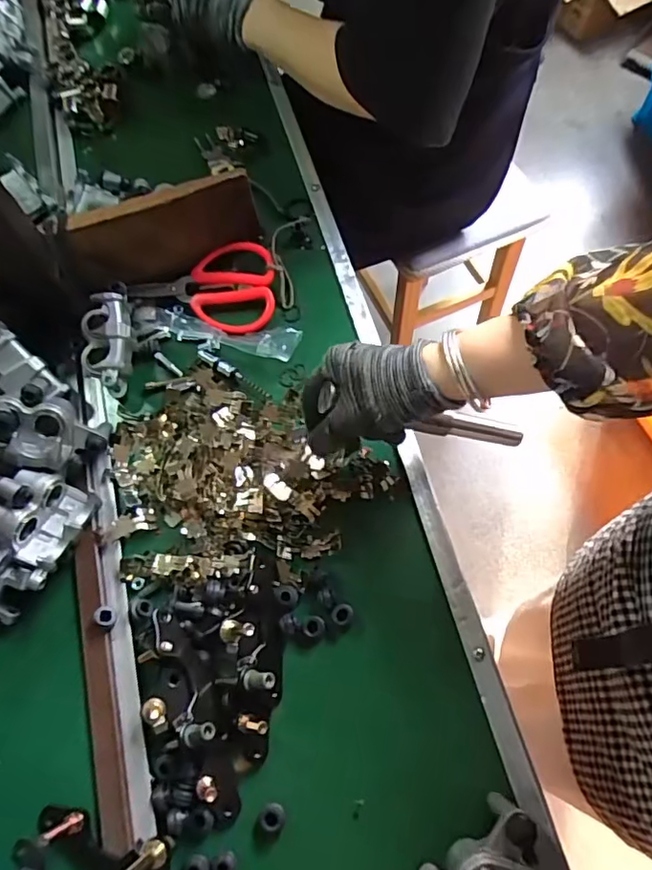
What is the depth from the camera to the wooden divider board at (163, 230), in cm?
53.6
